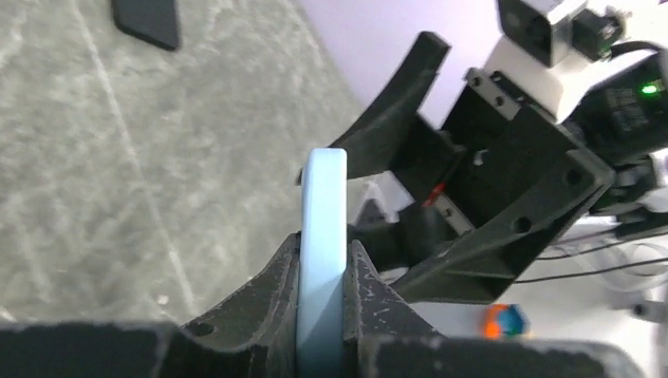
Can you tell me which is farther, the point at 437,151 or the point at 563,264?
the point at 563,264

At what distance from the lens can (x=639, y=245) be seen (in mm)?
783

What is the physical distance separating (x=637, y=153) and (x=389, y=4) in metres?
0.541

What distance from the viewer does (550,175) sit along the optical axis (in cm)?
21.9

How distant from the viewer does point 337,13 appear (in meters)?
0.757

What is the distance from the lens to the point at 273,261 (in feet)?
0.386

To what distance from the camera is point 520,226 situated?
22.6 centimetres

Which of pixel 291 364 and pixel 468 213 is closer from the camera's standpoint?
pixel 291 364

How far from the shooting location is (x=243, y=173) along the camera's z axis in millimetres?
502

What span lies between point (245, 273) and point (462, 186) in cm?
25.6

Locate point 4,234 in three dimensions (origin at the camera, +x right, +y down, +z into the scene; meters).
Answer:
(-0.215, 0.030, 0.301)

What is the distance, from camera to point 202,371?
0.045 m

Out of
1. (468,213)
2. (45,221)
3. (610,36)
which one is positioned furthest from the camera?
(45,221)

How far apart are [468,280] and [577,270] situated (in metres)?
0.707

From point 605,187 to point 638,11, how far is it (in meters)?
0.090

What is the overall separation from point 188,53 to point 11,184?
0.236 m

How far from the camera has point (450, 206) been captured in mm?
295

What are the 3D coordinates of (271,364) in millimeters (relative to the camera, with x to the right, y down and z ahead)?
(-10, 27, 69)

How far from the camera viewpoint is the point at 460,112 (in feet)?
0.943

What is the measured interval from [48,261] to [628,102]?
38.7 centimetres

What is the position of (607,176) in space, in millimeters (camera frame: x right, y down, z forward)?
(129, -6, 210)

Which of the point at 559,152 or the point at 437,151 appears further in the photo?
the point at 437,151

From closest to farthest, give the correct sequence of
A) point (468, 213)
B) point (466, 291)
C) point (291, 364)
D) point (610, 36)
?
point (291, 364)
point (610, 36)
point (466, 291)
point (468, 213)
